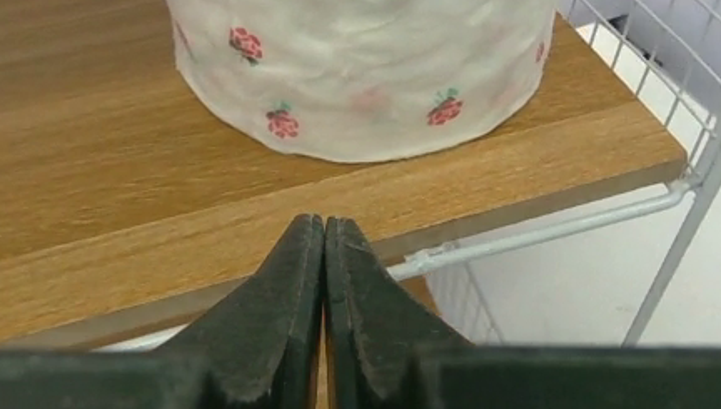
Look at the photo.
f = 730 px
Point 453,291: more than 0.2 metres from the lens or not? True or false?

True.

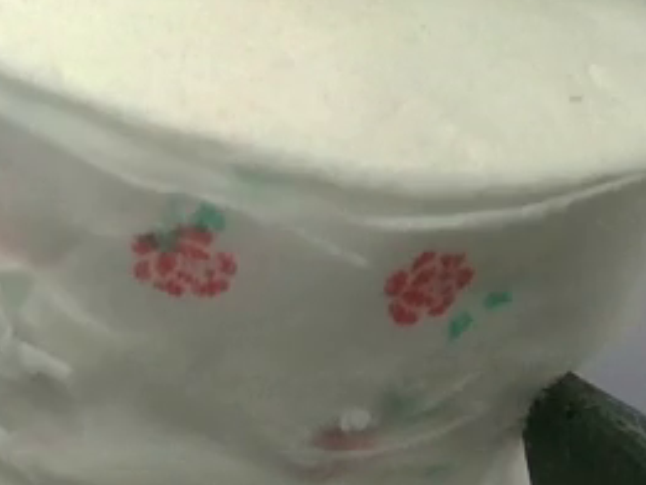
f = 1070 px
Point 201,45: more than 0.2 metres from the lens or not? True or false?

False.

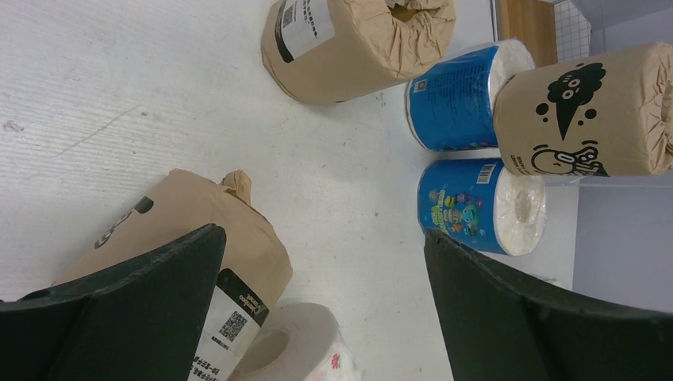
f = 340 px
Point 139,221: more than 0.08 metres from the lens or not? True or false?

True.

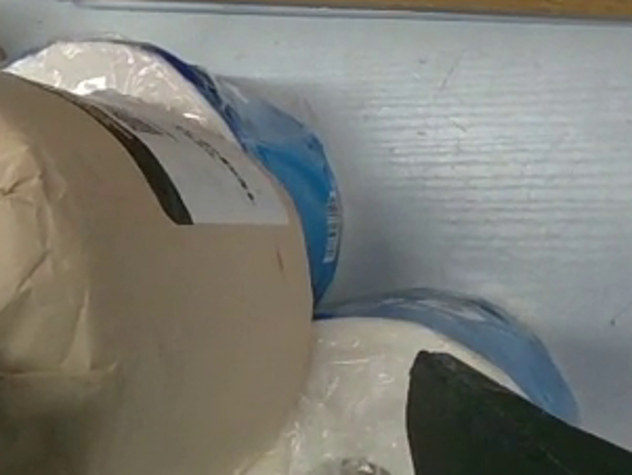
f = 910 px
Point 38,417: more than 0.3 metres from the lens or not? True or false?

False.

